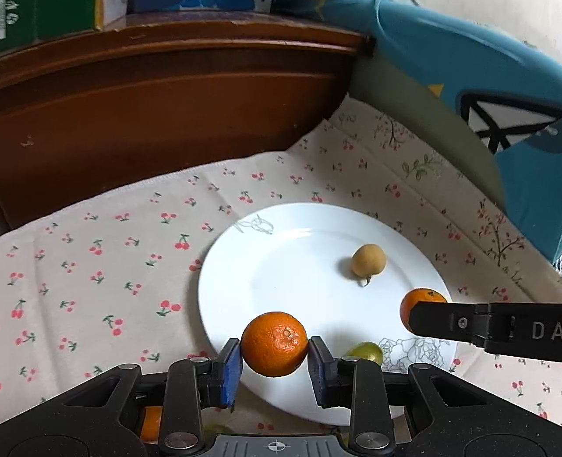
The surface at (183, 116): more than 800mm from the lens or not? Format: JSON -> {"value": false}
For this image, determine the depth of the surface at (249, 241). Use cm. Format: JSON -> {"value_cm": 26.8}
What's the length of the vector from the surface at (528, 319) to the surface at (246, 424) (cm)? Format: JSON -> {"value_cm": 15.9}
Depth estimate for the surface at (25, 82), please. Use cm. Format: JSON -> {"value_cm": 21.6}
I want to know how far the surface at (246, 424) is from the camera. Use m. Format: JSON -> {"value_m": 0.167}
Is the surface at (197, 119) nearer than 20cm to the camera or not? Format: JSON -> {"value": false}
